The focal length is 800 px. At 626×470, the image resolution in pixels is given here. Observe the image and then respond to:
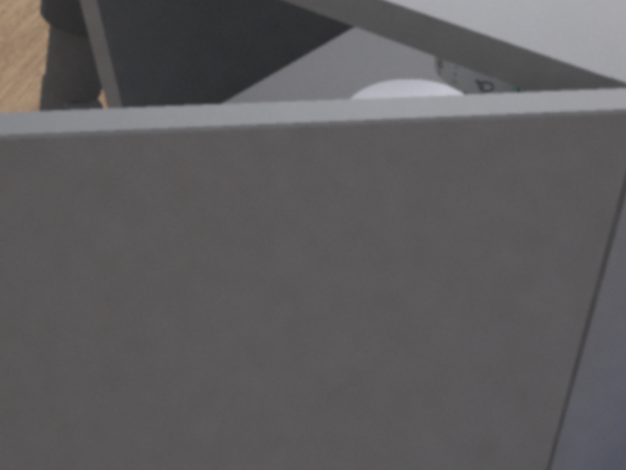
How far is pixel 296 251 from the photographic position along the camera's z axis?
0.276 m

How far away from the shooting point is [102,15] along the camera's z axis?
0.445 m

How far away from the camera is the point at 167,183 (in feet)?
0.840

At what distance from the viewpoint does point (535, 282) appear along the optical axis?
0.950ft

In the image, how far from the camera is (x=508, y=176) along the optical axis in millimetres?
258

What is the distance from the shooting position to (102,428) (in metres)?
0.336

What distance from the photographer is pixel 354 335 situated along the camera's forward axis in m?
0.305
